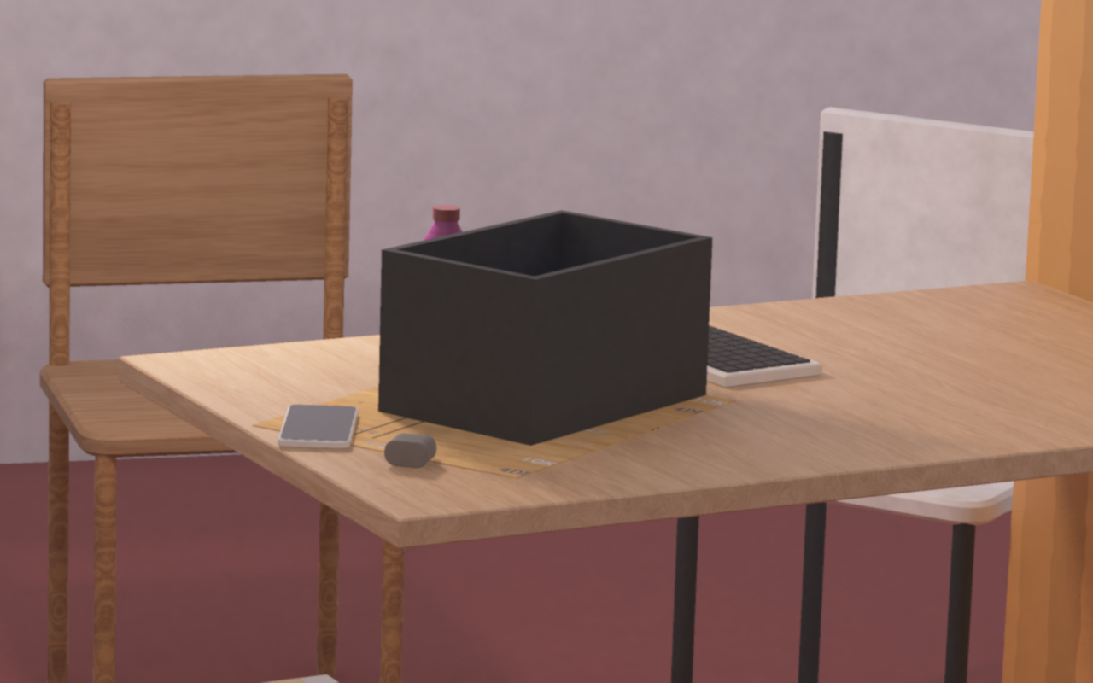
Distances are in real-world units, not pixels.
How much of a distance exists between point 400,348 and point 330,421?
0.111 metres

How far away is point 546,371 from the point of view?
13.567 ft

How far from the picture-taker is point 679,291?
4.297 m

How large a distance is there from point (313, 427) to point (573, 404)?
26.3cm

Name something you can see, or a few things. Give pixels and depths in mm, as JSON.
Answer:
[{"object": "phone", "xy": [318, 426], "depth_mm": 4152}]

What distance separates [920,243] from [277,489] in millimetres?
1658

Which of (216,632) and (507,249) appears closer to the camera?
(507,249)

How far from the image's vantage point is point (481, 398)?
416.5 centimetres

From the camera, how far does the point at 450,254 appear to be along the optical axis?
4291 millimetres

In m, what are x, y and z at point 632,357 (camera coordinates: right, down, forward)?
(0.088, 0.016, 4.249)

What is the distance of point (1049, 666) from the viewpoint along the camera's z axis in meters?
5.025

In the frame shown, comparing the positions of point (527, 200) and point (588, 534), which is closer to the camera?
point (588, 534)

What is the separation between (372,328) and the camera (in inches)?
275.77

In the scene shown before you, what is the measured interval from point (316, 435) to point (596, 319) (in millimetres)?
311

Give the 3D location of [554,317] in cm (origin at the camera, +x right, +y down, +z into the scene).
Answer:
(0.8, -2.4, 413.2)

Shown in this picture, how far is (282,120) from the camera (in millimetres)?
5623

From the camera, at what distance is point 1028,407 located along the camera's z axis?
4363 millimetres

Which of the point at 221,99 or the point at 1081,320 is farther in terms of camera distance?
the point at 221,99
